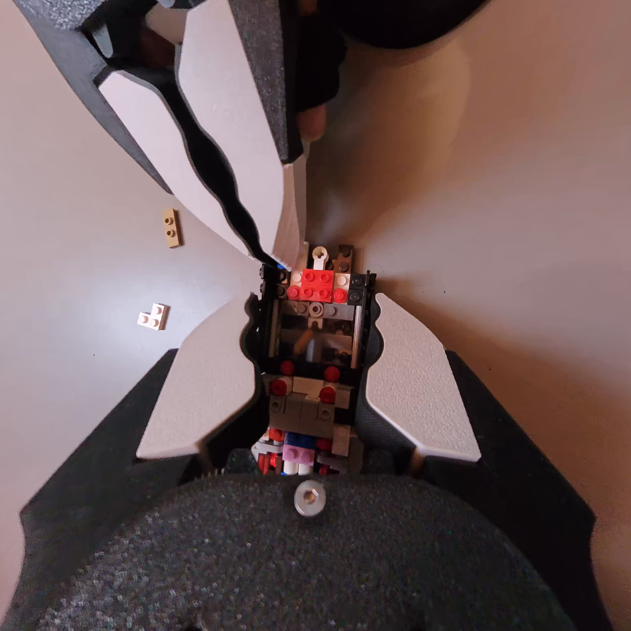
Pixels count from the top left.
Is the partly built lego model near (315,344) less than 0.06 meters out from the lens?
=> nope
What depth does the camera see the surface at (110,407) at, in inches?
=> The depth is 6.9 inches.
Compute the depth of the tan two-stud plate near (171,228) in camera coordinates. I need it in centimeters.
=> The tan two-stud plate near (171,228) sits about 16.7 centimeters away.
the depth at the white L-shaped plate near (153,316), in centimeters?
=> Roughly 16.8 centimeters.
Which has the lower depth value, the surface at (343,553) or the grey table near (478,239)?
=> The surface at (343,553), it seems.
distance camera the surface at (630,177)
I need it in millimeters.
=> The depth is 123 millimeters.
